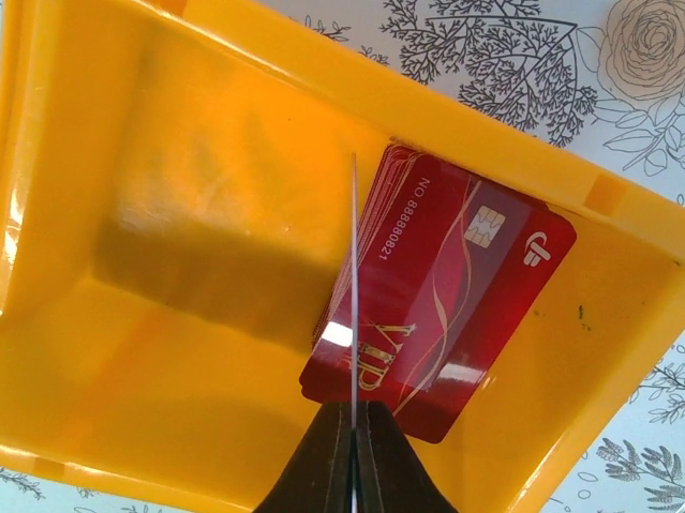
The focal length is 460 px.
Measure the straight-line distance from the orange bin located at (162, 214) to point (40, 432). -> About 8.1cm
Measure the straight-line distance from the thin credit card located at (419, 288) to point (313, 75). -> About 7.7cm
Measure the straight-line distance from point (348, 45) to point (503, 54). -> About 5.2cm
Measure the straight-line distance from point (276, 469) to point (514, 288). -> About 8.9cm
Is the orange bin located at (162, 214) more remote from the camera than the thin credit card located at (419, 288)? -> Yes
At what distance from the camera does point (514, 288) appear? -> About 14.0cm
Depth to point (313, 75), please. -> About 8.3cm
